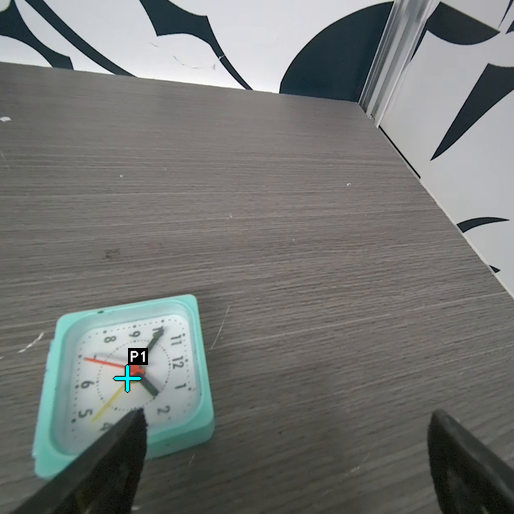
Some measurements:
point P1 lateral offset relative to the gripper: 71 millimetres left
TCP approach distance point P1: 25 millimetres
